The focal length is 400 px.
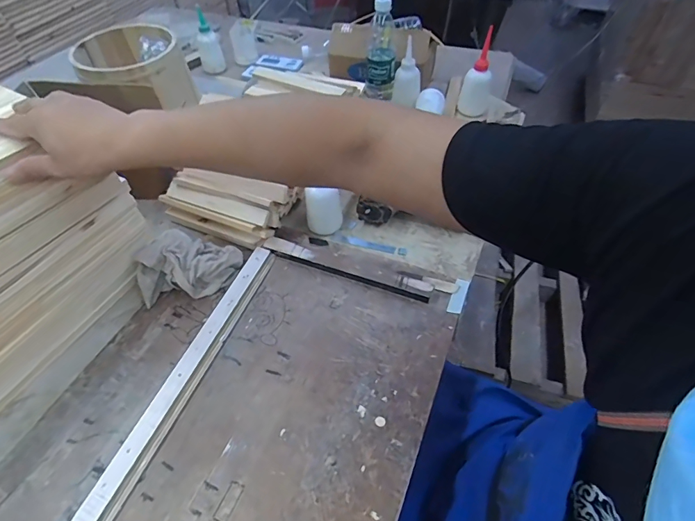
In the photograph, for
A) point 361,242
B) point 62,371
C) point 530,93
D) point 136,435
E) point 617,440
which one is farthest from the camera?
point 530,93

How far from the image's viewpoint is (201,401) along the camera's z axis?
51.7 cm

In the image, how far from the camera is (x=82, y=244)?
55.4 cm

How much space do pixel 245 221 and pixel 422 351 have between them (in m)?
0.348

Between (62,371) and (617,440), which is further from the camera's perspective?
(62,371)

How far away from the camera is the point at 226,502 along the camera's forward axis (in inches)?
17.46

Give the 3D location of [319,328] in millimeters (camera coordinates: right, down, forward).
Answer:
(-41, 99, 582)

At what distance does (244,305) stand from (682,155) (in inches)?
20.89

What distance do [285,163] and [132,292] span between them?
396 millimetres

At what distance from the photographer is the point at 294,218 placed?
741mm

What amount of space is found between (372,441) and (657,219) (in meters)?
0.381

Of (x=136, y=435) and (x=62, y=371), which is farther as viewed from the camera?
(x=62, y=371)

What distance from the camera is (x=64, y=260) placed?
1.764 ft

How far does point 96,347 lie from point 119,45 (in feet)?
2.268

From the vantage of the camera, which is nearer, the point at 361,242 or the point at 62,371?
the point at 62,371

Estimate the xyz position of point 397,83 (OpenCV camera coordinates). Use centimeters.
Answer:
(11.4, -40.0, 91.0)

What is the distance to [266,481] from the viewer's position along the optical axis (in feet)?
1.493

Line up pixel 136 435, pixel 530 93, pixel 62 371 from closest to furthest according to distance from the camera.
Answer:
pixel 136 435 → pixel 62 371 → pixel 530 93

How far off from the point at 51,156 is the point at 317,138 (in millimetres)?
279

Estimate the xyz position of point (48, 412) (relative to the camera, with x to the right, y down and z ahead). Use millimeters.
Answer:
(-384, 195, 517)

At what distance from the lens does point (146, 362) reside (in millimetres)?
556

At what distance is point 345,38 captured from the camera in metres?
0.890

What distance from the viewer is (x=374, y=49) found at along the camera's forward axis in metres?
0.881
